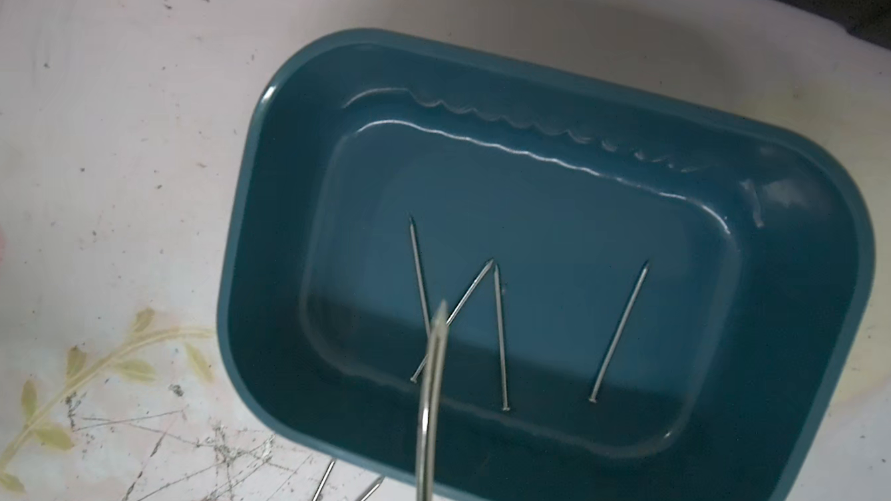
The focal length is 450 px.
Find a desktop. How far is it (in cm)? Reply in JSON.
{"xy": [64, 130], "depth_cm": 26.8}
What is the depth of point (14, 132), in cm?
27.3
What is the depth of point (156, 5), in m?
0.251
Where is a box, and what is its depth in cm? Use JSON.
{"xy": [263, 200], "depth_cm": 20.0}
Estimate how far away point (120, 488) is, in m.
0.294
